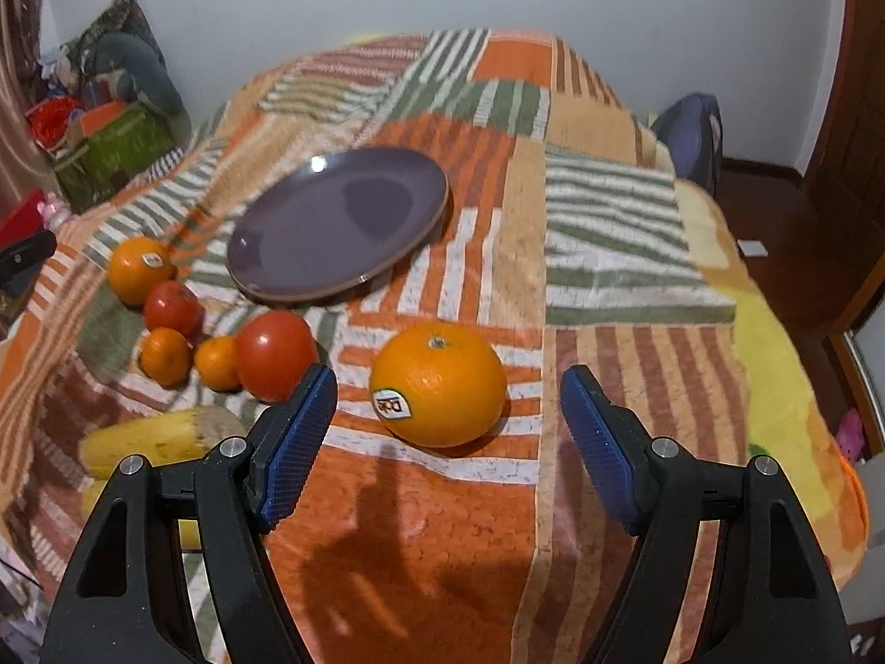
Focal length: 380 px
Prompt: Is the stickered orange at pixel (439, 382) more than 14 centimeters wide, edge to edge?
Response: No

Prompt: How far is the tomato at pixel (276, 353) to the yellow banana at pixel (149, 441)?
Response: Approximately 9 centimeters

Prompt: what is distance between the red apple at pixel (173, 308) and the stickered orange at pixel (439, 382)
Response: Approximately 20 centimeters

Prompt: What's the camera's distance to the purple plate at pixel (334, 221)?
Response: Approximately 31 centimeters

